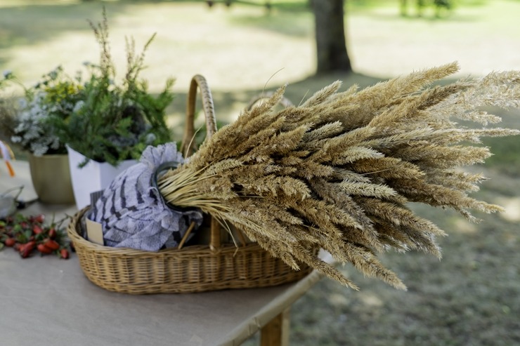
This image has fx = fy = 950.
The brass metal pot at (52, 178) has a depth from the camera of 2.19 m.
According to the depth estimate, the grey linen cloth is 1.76 m from the camera.
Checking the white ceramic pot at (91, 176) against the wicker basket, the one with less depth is the wicker basket.
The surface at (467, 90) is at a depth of 1.53 m.
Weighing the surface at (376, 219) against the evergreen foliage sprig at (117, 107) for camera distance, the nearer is the surface at (376, 219).
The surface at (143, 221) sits 1.75 m from the camera.
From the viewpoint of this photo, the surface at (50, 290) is 1.80 m away.
